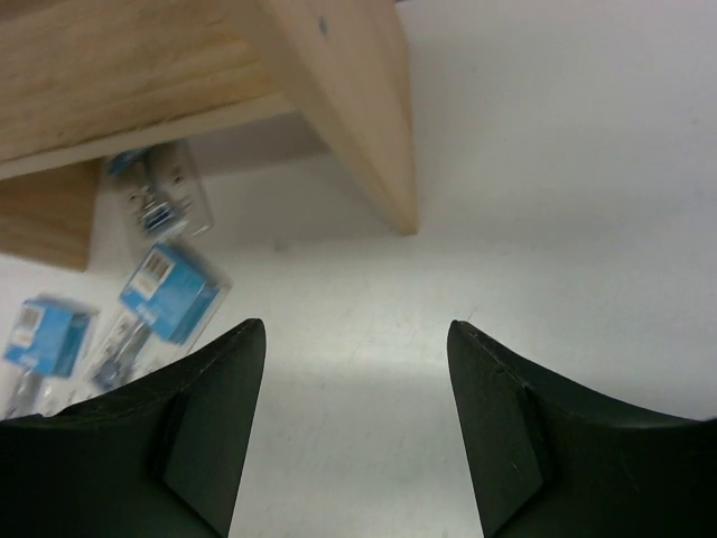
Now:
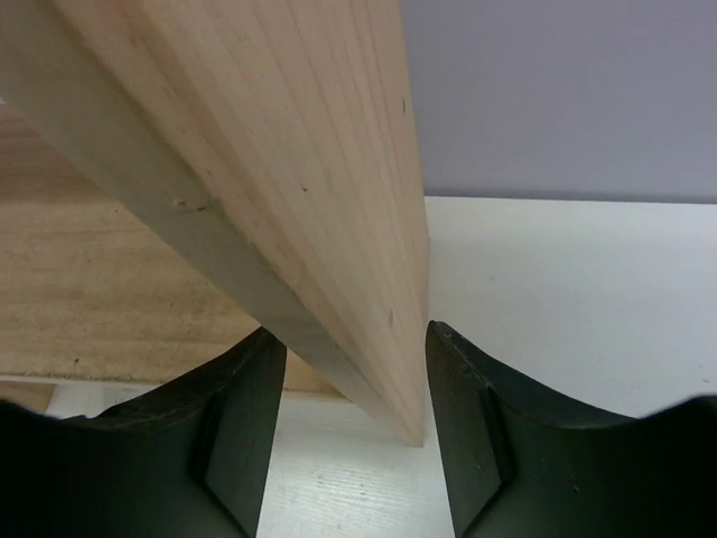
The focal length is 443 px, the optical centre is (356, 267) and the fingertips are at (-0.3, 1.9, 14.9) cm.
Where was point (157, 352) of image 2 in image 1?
[122, 108]
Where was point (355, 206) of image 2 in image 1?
out of view
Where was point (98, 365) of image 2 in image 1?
[77, 133]
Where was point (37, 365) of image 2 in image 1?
[28, 148]
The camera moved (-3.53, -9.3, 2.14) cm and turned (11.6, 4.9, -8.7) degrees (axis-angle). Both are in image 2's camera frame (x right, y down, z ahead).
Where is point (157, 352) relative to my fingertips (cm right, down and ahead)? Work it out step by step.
In image 1: (122, 108)
Lens distortion: small
With the camera's turn undone = (122, 108) rotated by (-11.6, -4.9, 8.7) degrees = (107, 163)
Parallax in y = 163 - 352 = -189 px
Pixels from centre = 163 - 267 = -104 px
Depth = (focal length * move down - pixels from centre * move ahead) / parallax = (443 * (-9.3) - (-104) * 2.14) / (-189) = (-4119.9 - (-222.56)) / (-189) = -3897.34 / (-189) = 20.6 cm
Right of the camera = (x - centre x) * depth / focal length = (157 - 356) * 20.6 / 443 = -9.3 cm
Down from the camera = (y - centre y) * depth / focal length = (352 - 267) * 20.6 / 443 = 4.0 cm
Offset = (right, down, depth) - fingertips = (-9.3, 4.0, 20.6) - (-0.3, 1.9, 14.9) = (-9.0, 2.1, 5.7) cm
Would the fingertips close on that exact spot? no
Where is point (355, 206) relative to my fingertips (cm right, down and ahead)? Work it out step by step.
In image 1: out of view, so can't triangulate
Depth ≈ 13.2 cm
Right of the camera = (x - centre x) * depth / focal length = (355 - 356) * 13.2 / 443 = 0.0 cm
Down from the camera = (y - centre y) * depth / focal length = (206 - 267) * 13.2 / 443 = -1.8 cm
Offset = (right, down, depth) - fingertips = (0.0, -1.8, 13.2) - (-0.3, 1.9, 14.9) = (0.3, -3.7, -1.7) cm
Would the fingertips close on that exact spot? no
